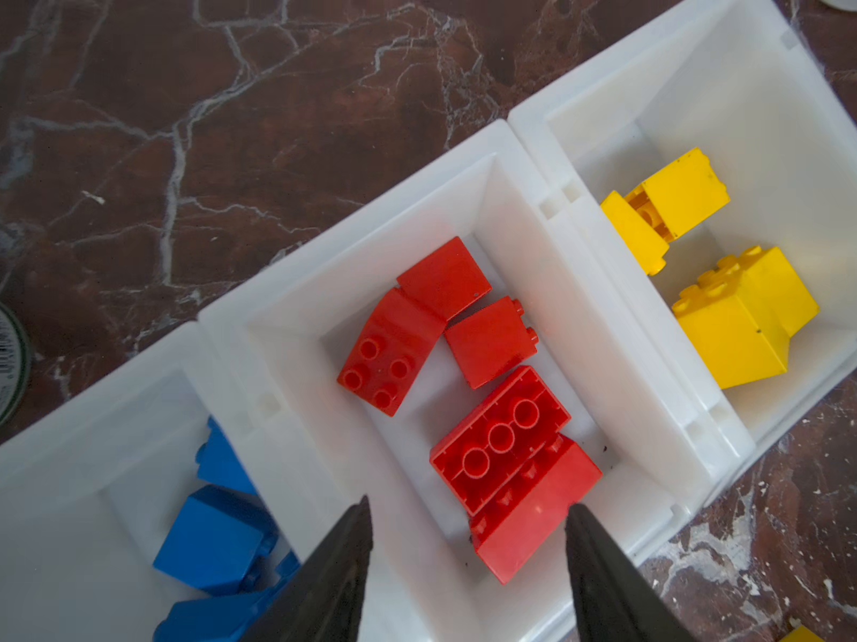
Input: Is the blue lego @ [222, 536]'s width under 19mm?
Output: No
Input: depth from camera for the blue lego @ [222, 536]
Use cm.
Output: The blue lego @ [222, 536] sits about 16.5cm away.
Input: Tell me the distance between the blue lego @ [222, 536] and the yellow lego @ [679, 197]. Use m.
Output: My estimate is 0.267m.
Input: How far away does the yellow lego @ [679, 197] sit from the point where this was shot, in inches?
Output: I'd say 7.2in.
